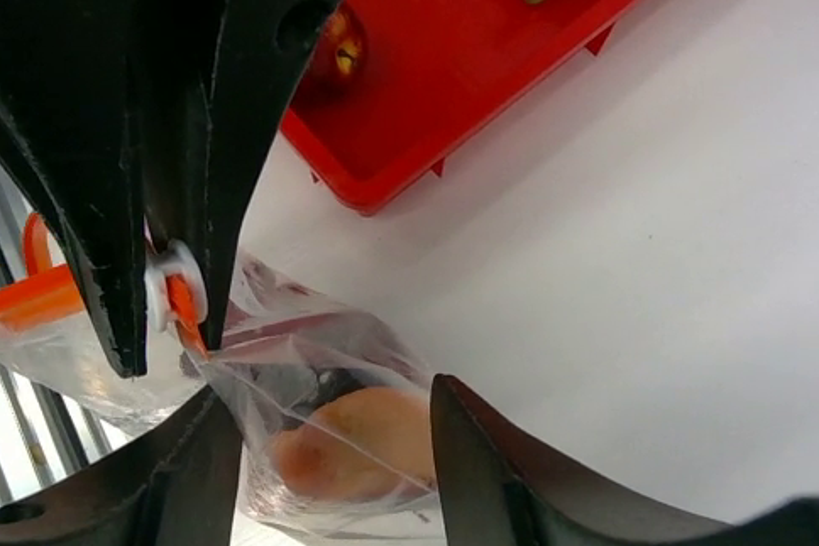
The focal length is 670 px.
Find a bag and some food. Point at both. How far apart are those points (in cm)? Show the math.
Bag: pixel (346, 450), depth ≈ 16.7 cm
Food: pixel (339, 58), depth ≈ 42.3 cm
Gap in the image plane ≈ 19.3 cm
Depth gap = 42.3 - 16.7 = 25.6 cm
Straight-line distance = √(gap in the image plane² + depth gap²) = √(19.3² + 25.6²) = 32.1 cm
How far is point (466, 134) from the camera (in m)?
0.39
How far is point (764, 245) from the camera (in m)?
0.43
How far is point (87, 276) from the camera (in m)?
0.11
